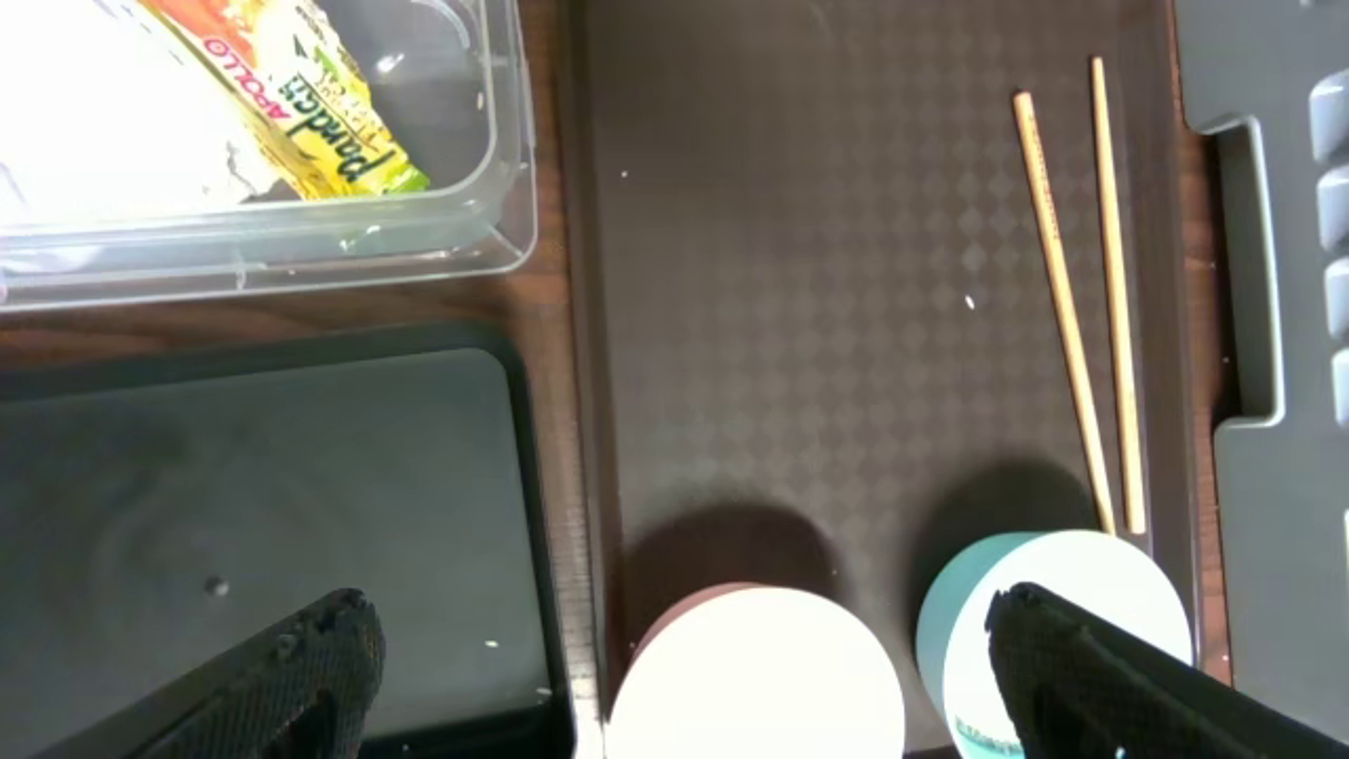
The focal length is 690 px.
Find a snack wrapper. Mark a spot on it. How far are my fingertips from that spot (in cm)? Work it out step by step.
Where the fingertips would meet: pixel (673, 623), depth ≈ 9.5 cm
Snack wrapper: pixel (264, 43), depth ≈ 24.1 cm
Forward = object depth - fingertip depth = 24.1 - 9.5 = 14.6 cm
Right of the fingertips ≈ -14.7 cm
Down from the fingertips ≈ -15.4 cm
Total distance = √(forward² + right² + down²) = √(14.6² + (-14.7)² + (-15.4)²) = 25.8 cm
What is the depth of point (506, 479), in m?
0.292
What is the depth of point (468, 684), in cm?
28.8
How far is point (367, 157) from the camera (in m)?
0.268
